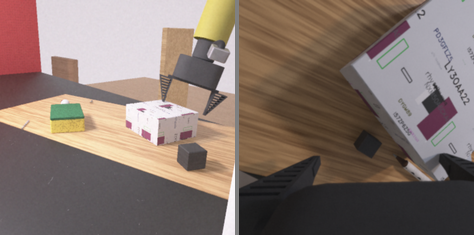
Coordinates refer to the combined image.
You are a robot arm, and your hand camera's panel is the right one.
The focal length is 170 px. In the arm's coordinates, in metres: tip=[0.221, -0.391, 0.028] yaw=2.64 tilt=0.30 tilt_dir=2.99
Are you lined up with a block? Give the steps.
Block: pixel (367, 144)
Spot straight below the gripper: (370, 147)
Error right in the picture ≈ -0.003 m
Error up in the picture ≈ 0.003 m
Picture right, in the arm's axes = (cos(yaw), sin(yaw)) = (cos(2.64), sin(2.64)) = (-0.877, 0.481)
Picture up, in the arm's axes = (-sin(yaw), cos(yaw)) = (-0.481, -0.877)
Move = error right × picture right + error up × picture up = -0.003 × (-0.877, 0.481) + 0.003 × (-0.481, -0.877) = (0.001, -0.004) m
New position = tip + move = (0.221, -0.391) + (0.001, -0.004) = (0.222, -0.395) m
Distance to move = √(0.001² + (-0.004)²) = 0.004 m
Lined up (within 0.02 m)? 0.004 < 0.02, so yes
